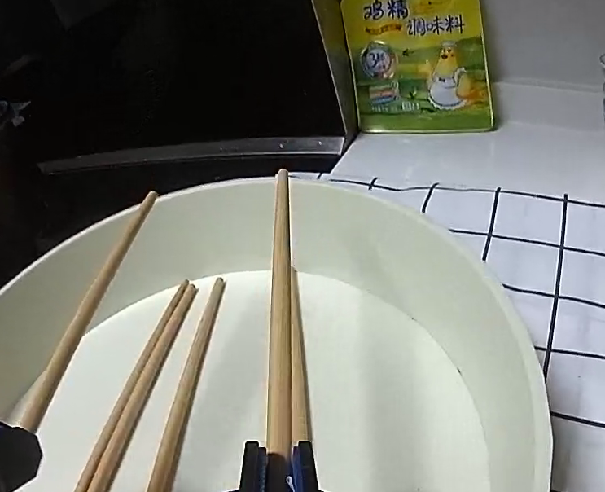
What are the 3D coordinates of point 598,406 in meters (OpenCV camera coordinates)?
(0.143, 0.069, 0.201)

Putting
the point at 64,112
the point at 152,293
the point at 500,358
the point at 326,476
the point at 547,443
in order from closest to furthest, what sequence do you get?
1. the point at 547,443
2. the point at 500,358
3. the point at 326,476
4. the point at 152,293
5. the point at 64,112

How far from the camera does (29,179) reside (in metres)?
0.335

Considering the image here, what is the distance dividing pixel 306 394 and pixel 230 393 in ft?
0.126

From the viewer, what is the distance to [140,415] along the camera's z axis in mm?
230

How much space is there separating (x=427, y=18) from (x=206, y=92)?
0.223m

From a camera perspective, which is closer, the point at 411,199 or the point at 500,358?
the point at 500,358

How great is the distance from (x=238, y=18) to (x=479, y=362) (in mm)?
358

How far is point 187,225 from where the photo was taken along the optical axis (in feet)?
0.935

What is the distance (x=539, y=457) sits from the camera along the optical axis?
0.116 meters

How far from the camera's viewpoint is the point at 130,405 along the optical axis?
229 mm

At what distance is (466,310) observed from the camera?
191 mm

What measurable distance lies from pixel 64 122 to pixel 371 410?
0.568 m

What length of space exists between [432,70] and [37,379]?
0.395 meters

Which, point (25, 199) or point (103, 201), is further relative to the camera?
point (103, 201)

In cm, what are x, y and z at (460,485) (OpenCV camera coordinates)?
(6.2, 8.8, 16.9)

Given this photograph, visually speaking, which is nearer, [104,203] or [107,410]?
[107,410]

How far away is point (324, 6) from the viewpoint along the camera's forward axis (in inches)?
15.61

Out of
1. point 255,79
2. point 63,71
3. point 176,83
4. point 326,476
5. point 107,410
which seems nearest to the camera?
point 326,476

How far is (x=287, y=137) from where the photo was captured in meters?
0.477

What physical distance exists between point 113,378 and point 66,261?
0.250 feet

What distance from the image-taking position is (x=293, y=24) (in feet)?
1.305

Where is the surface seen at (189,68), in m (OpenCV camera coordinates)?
(-0.108, -0.180, 0.468)
